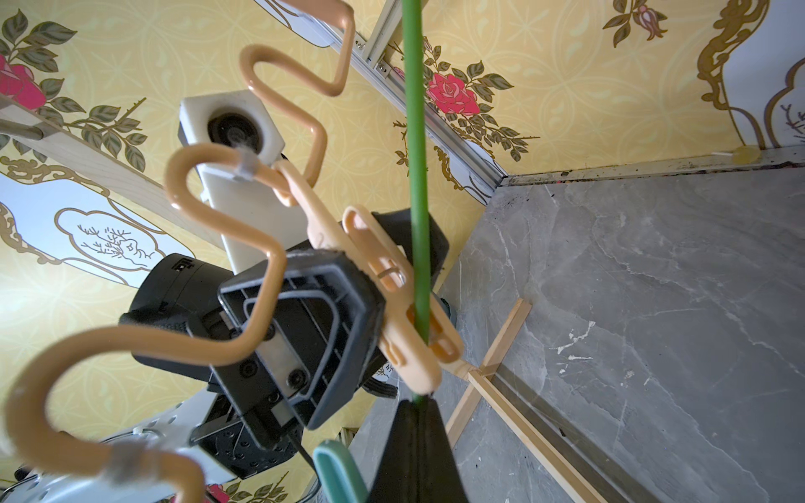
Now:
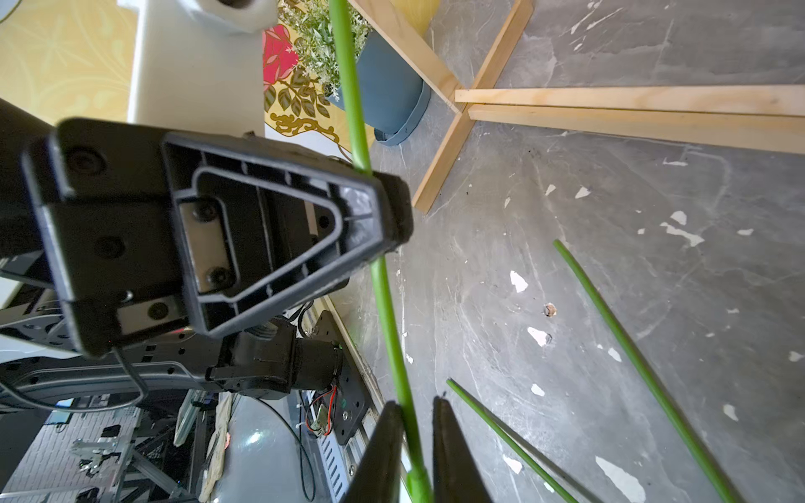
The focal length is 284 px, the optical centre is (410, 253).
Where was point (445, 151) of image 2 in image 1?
[460, 414]
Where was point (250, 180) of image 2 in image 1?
moved
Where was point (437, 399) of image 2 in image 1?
moved
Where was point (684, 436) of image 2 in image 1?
out of view
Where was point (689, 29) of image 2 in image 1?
[637, 420]
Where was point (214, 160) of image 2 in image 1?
moved
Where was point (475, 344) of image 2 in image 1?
out of view
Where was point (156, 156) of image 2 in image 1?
moved
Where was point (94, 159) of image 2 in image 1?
moved
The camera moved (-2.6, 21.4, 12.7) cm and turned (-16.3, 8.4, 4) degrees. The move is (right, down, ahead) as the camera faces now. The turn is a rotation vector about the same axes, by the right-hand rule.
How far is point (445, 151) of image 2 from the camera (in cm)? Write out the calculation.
Same point in image 1: (460, 414)
Lens distortion: small, but non-square pixels can throw off triangulation
Estimated depth ≈ 35.9 cm
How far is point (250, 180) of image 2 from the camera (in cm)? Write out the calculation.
Same point in image 1: it moved, so can't triangulate
Estimated depth ≈ 8.9 cm
